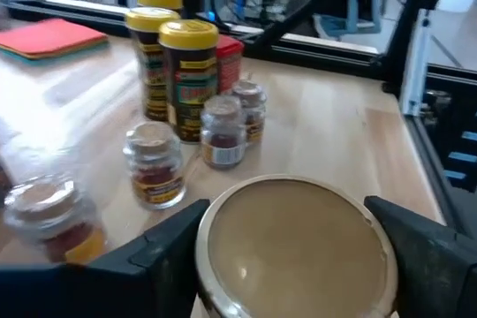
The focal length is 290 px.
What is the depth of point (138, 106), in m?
0.339
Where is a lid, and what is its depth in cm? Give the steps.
Location: (294, 231)
Endpoints: (195, 246), (391, 246)
Size in pixels = 391 - 195 = 196 px
Physical size ≈ 5.7 cm
Depth = focal length · physical size / size in pixels = 290 · 5.7 / 196 = 8.4 cm
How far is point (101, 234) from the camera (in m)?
0.185
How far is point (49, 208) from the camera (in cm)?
14.8
